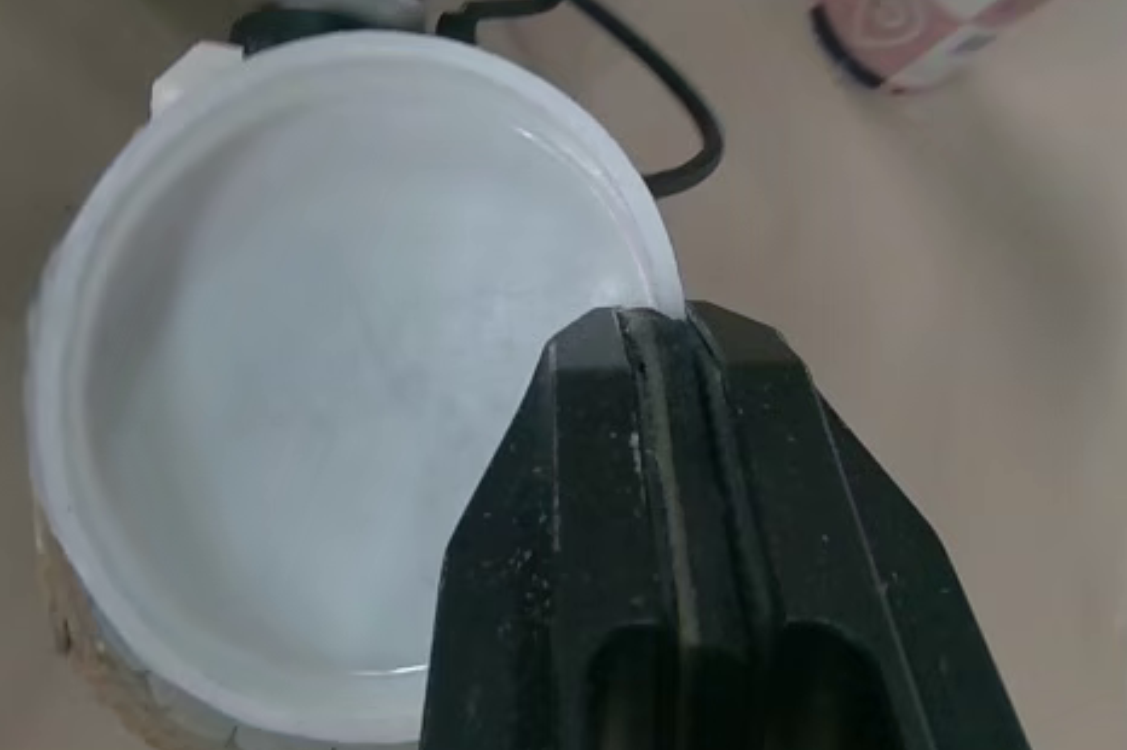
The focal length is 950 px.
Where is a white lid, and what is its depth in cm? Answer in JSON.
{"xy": [310, 286], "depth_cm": 10.6}
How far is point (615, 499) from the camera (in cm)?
6.3
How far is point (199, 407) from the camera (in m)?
0.10
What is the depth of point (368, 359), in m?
0.11
